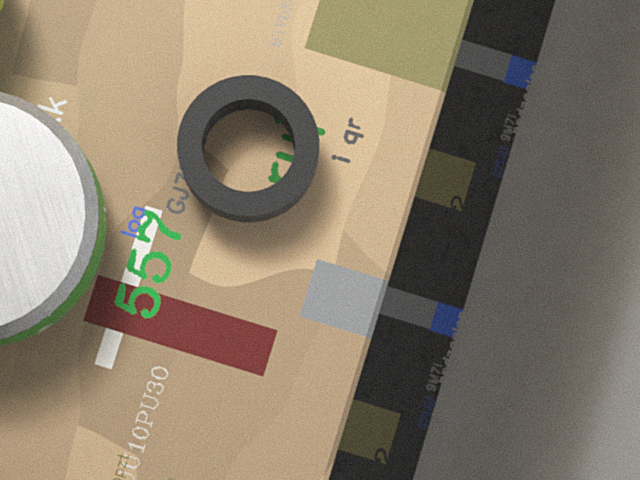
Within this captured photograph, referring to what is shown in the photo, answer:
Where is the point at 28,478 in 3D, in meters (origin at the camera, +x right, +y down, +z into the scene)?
(-0.100, 0.082, 0.540)

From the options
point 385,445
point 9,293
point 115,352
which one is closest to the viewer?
point 9,293

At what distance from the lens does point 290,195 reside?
534mm

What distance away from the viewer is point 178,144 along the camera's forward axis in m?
0.535

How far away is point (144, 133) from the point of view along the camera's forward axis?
55.4 cm

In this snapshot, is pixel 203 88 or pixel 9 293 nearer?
pixel 9 293

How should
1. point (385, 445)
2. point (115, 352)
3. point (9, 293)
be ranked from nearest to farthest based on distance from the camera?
1. point (9, 293)
2. point (115, 352)
3. point (385, 445)

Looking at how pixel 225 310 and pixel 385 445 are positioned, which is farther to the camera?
pixel 385 445

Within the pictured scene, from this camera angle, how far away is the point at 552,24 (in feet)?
4.744

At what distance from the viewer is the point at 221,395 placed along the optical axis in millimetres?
545

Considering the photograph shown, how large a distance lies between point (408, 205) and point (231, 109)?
7.1 cm

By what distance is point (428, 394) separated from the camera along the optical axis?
4.731ft

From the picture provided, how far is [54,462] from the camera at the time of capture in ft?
1.774

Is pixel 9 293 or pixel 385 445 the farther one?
pixel 385 445

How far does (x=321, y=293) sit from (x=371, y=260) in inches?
0.83

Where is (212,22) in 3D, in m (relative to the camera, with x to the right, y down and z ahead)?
(-0.038, -0.078, 0.559)

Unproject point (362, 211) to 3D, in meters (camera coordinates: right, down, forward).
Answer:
(0.015, -0.010, 0.554)

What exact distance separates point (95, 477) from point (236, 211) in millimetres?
104

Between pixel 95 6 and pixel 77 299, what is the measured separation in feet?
0.346

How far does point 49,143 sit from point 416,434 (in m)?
0.960

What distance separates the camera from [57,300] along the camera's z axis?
514 mm

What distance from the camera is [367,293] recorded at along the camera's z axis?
1.808 feet

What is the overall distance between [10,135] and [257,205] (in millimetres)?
86
